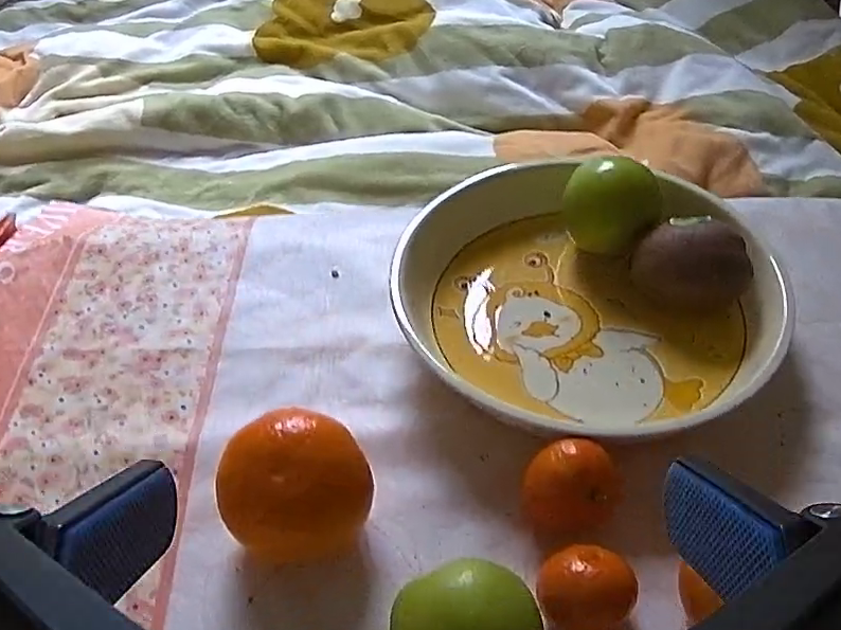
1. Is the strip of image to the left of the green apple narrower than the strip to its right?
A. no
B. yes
A. no
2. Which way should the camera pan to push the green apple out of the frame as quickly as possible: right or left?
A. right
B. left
B. left
